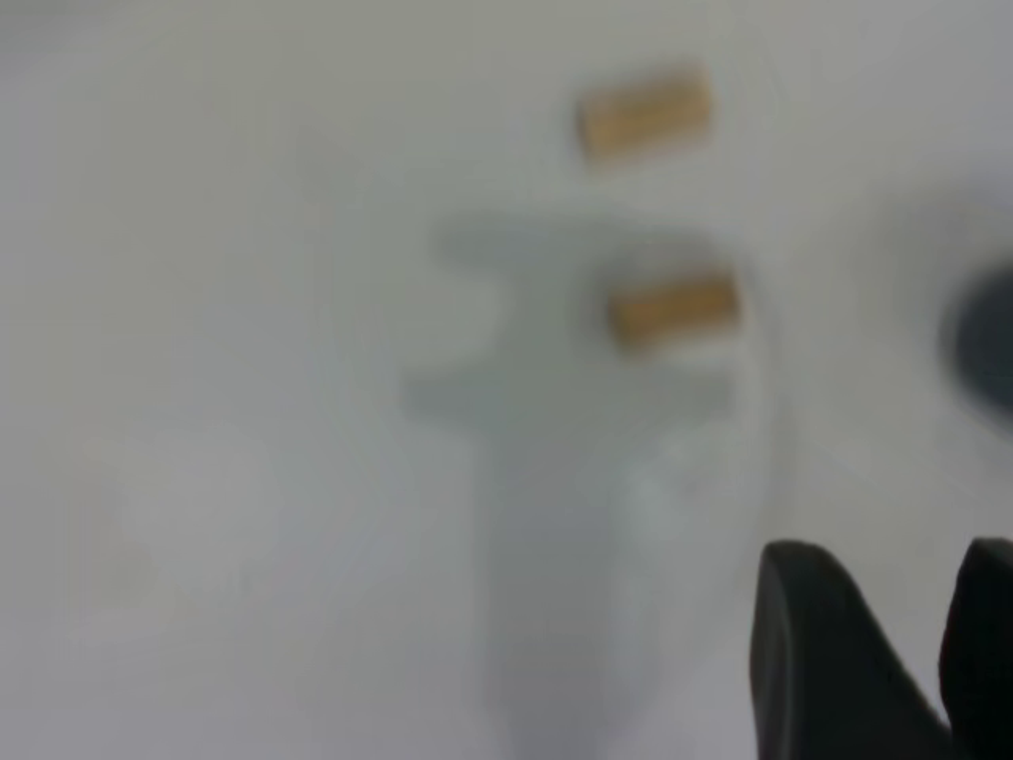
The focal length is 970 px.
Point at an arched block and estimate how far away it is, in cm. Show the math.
Position in the image: (671, 307)
Edges: (612, 325), (738, 297)
Apparent span = √((738 - 612)² + (325 - 297)²) = 129 px
True span ≈ 6.2 cm
Depth = focal length × true span / apparent span = 970 × 6.2 / 129 = 46.6 cm
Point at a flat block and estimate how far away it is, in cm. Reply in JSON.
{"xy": [643, 114], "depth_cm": 48.2}
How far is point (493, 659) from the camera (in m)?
0.521
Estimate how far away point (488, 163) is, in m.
0.505
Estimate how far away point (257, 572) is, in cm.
52.9
